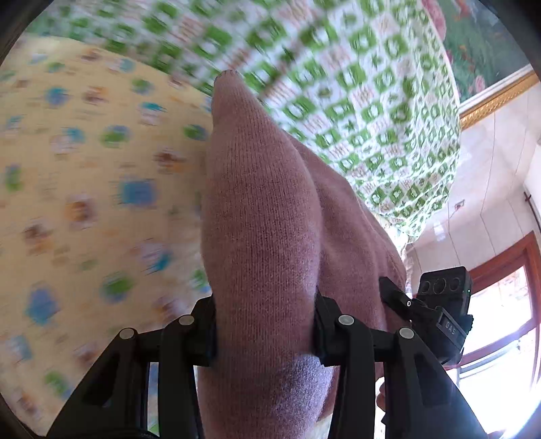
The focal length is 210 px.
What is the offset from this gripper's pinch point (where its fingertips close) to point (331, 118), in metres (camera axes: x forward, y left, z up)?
(0.179, -0.110, 0.220)

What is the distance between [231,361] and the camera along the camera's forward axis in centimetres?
7.4

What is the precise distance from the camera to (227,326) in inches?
3.19

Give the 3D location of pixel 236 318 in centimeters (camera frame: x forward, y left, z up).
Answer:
(8.1, 1.3, -3.9)

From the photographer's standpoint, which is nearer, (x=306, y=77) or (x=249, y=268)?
(x=249, y=268)

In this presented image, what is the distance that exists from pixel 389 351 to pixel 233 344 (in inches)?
2.62

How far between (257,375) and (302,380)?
0.069ft

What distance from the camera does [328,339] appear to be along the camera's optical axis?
7.2 cm

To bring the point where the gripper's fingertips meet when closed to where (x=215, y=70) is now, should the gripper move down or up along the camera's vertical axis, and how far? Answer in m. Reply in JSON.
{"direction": "up", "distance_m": 0.272}

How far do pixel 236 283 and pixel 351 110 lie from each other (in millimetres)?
332

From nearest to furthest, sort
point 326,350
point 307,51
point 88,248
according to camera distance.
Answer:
1. point 326,350
2. point 88,248
3. point 307,51

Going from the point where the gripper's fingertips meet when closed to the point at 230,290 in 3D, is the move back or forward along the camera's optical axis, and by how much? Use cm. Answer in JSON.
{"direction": "back", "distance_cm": 4.3}

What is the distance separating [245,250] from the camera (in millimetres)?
92

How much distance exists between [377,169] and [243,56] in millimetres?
315

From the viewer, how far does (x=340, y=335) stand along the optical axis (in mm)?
73

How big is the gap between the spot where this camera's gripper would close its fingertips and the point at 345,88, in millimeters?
310

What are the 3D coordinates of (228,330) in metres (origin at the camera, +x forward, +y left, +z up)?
(0.080, 0.017, -0.045)

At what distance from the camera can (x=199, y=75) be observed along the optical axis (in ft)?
0.808

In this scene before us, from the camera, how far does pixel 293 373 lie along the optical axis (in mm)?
73

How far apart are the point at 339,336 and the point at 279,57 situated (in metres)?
0.340

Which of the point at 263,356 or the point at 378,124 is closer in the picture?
the point at 263,356

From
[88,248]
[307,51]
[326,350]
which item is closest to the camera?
[326,350]

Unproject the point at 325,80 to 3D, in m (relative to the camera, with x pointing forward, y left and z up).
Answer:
(0.259, -0.093, 0.230)

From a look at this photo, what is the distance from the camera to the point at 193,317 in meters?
0.080

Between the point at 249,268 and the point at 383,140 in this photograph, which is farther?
the point at 383,140

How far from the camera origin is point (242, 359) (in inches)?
2.89
